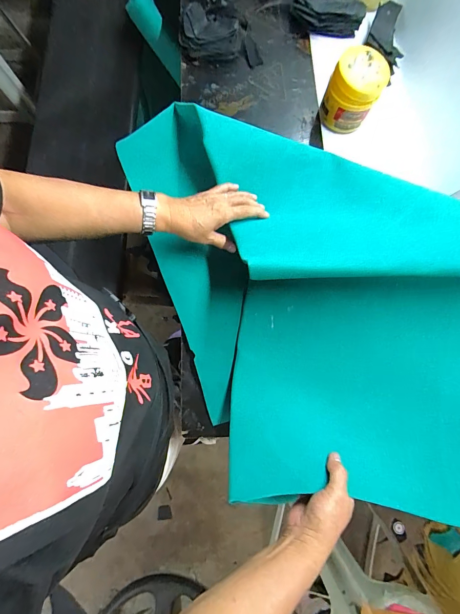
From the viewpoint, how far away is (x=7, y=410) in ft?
0.544

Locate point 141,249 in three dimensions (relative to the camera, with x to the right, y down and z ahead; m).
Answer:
(-0.382, -0.246, 1.306)

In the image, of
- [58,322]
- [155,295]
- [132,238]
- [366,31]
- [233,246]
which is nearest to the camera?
[58,322]

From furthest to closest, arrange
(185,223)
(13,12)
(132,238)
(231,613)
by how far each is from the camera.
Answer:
(13,12)
(132,238)
(185,223)
(231,613)

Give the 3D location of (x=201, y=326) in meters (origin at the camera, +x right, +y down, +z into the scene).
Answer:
(-0.049, 0.033, 0.528)

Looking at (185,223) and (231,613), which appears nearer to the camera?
(231,613)

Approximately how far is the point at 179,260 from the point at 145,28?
2.651 feet

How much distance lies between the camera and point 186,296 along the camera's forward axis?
530 mm

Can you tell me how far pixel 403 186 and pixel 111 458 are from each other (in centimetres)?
52.9

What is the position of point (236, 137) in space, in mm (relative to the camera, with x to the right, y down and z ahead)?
(11, -291, 520)

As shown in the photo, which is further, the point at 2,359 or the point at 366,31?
the point at 366,31

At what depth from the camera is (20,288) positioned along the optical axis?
20.7 cm

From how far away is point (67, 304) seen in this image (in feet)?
0.788

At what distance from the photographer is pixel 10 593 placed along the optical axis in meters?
0.145

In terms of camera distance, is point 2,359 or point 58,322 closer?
point 2,359

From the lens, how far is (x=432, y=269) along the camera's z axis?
39.8cm

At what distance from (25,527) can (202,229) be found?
38.5cm

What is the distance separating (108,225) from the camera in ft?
1.317

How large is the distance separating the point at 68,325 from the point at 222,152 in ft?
1.352

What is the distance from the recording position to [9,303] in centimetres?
19.4

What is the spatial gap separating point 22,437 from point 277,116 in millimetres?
675

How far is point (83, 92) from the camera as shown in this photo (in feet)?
3.212

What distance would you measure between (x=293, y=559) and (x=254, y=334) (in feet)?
0.982
